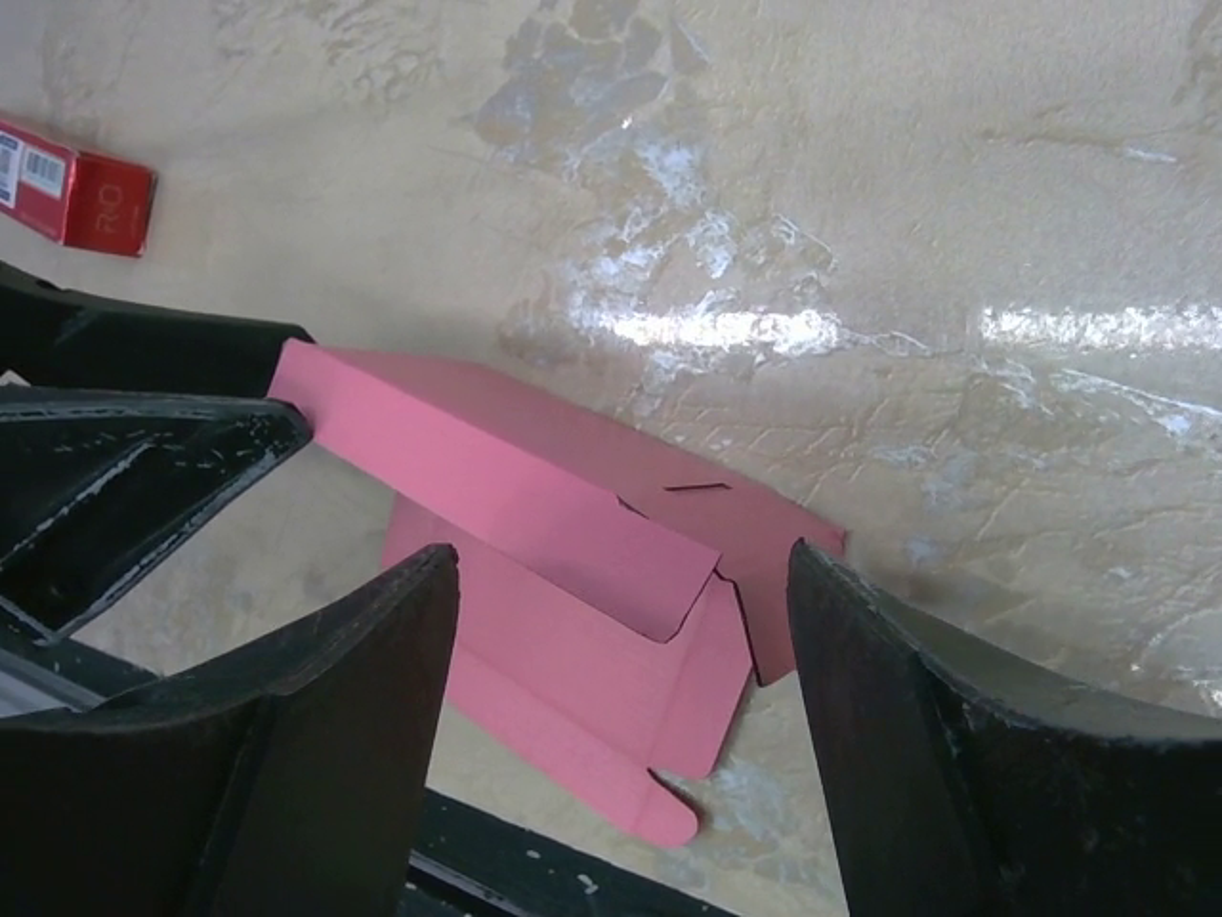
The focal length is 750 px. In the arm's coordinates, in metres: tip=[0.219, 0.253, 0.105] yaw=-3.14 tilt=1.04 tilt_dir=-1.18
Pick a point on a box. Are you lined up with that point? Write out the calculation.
Box: pixel (86, 199)
Spot straight below the gripper: (631, 559)
Error right in the image: about -0.356 m
Error up in the image: about 0.167 m
Image right, in the arm's axes = (cos(yaw), sin(yaw)) = (cos(-3.14), sin(-3.14)) = (-1.000, -0.002)
Image up, in the arm's axes = (-sin(yaw), cos(yaw)) = (0.002, -1.000)
Move = error right * image right + error up * image up = -0.356 * (-1.000, -0.002) + 0.167 * (0.002, -1.000) = (0.356, -0.166) m
New position = tip + move = (0.219, 0.253) + (0.356, -0.166) = (0.575, 0.087) m
Length of the move = sqrt(0.356^2 + (-0.166)^2) = 0.393 m
Lined up (within 0.02 m)? 0.393 >= 0.02, so no
